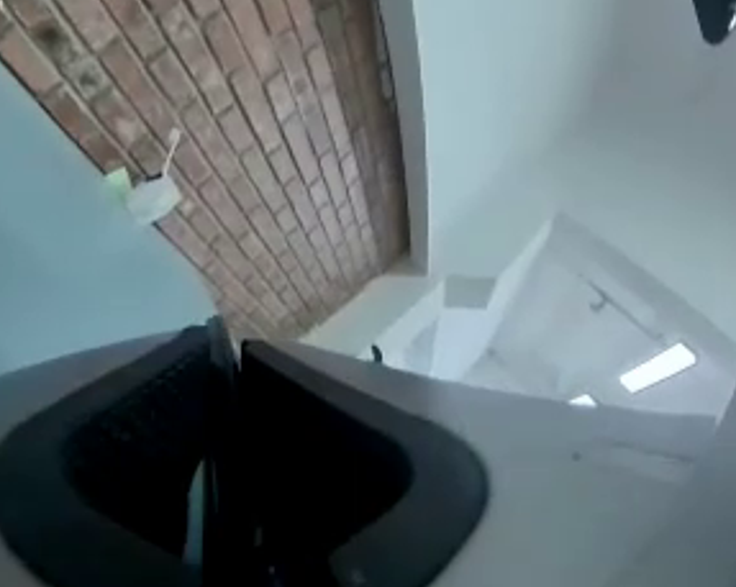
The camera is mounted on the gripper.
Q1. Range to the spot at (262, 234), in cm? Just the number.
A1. 102.2

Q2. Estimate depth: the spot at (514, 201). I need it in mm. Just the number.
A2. 1849

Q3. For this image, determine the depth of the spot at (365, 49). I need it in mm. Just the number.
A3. 803

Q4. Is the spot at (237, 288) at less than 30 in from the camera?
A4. No

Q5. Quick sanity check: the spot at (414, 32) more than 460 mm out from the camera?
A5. Yes

